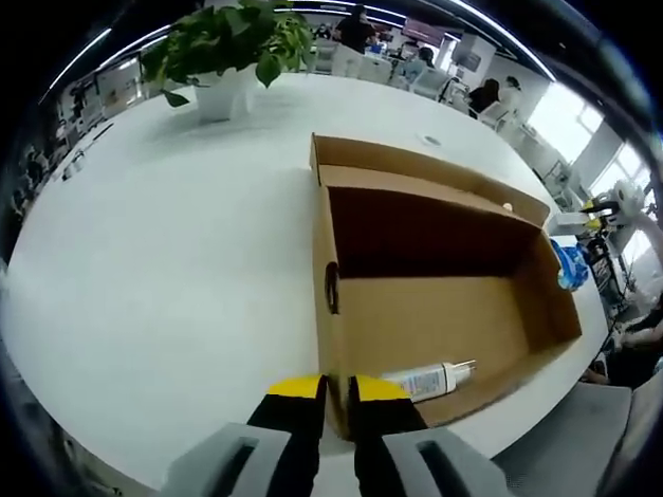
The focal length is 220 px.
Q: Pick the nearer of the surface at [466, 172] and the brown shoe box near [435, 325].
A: brown shoe box near [435, 325]
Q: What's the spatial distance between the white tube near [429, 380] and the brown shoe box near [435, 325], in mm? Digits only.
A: 68
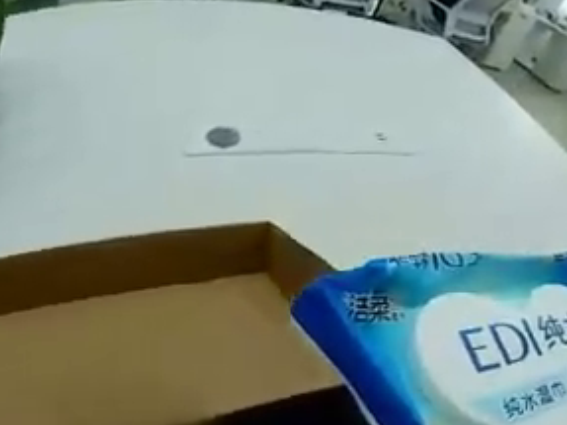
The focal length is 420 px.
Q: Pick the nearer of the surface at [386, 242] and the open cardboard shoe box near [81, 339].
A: open cardboard shoe box near [81, 339]
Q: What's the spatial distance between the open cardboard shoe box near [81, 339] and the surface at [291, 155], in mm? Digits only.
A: 314
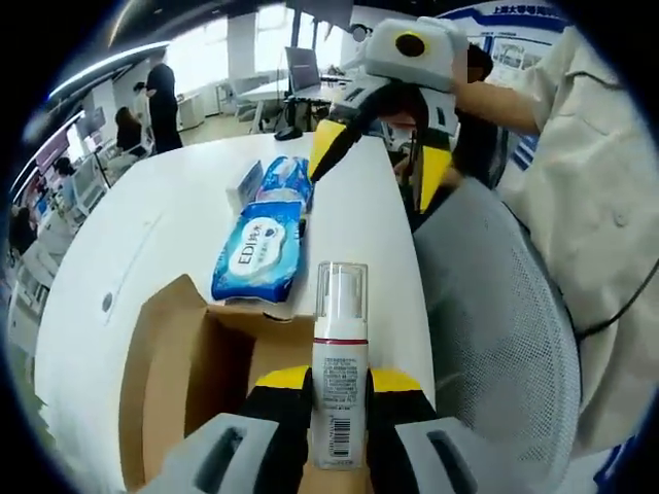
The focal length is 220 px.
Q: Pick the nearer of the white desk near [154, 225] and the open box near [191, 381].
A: open box
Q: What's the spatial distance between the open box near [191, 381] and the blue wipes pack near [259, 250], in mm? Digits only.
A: 194
